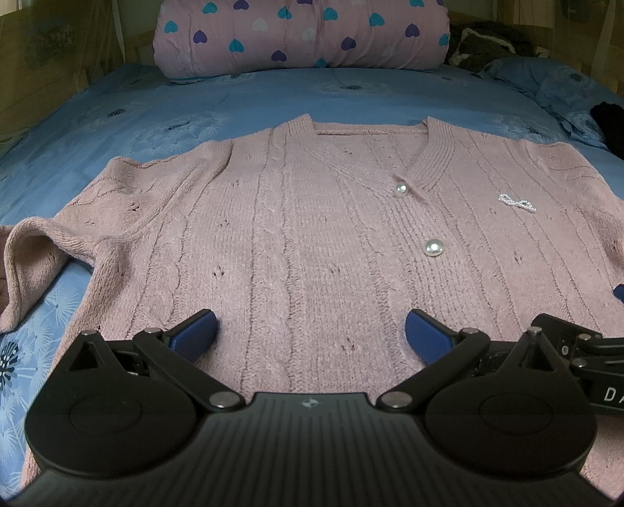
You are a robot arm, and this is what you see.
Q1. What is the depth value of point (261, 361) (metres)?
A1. 0.121 m or so.

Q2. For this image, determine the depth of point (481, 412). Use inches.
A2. 1.9 in.

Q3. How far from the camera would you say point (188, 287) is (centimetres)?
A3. Around 16.2 cm.

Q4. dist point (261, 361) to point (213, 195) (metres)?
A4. Just about 0.155 m.

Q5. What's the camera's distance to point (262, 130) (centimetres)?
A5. Its depth is about 34.7 cm.

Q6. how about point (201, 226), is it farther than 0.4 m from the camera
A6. nope

